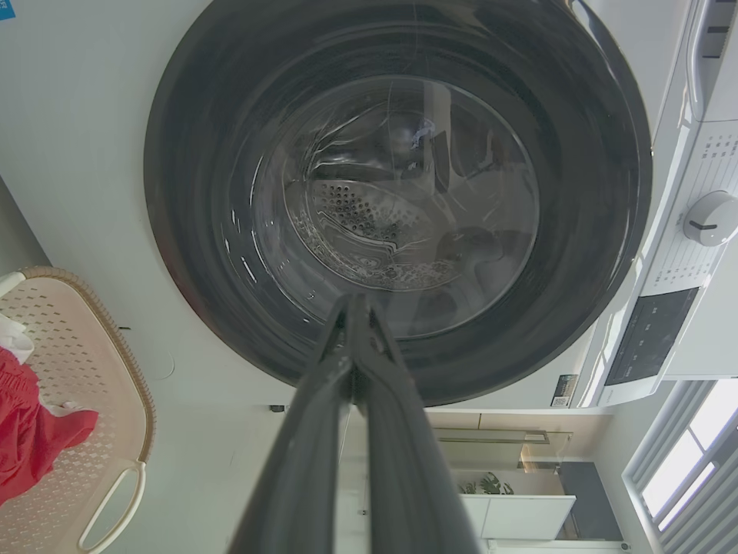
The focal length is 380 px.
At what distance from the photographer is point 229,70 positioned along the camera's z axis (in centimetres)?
30.7

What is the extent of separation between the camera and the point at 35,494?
0.417m

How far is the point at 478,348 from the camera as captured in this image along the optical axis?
0.450 m

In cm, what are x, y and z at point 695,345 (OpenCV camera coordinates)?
(45.8, 9.5, 53.1)

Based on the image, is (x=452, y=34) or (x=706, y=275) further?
(x=706, y=275)

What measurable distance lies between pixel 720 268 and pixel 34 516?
34.72 inches

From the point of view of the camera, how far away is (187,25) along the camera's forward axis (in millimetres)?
308

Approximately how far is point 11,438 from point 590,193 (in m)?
0.617

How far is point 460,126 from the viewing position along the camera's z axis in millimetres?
343

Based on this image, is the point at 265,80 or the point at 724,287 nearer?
the point at 265,80

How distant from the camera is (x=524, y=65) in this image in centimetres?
29.8

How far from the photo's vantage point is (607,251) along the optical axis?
1.162ft

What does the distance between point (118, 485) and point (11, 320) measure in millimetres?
245

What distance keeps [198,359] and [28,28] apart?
39.4 centimetres

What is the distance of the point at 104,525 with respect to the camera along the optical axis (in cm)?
42.5

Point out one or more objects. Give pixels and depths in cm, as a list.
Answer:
- laundry basket [81, 362]: 41.8 cm

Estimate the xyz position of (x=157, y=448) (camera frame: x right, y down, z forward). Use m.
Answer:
(-0.398, 0.323, 0.673)

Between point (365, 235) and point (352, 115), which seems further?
point (365, 235)
